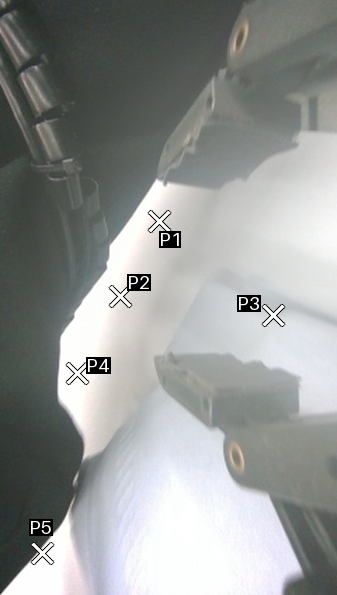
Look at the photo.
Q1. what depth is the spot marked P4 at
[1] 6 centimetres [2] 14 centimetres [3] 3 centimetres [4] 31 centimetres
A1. 4

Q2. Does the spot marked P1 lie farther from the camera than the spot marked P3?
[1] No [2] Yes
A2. 2

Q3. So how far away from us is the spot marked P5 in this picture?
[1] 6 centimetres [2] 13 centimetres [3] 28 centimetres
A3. 3

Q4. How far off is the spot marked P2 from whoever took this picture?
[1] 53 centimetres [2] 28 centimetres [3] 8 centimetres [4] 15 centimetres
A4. 2

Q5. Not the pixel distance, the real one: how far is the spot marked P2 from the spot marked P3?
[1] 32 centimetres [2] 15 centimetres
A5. 2

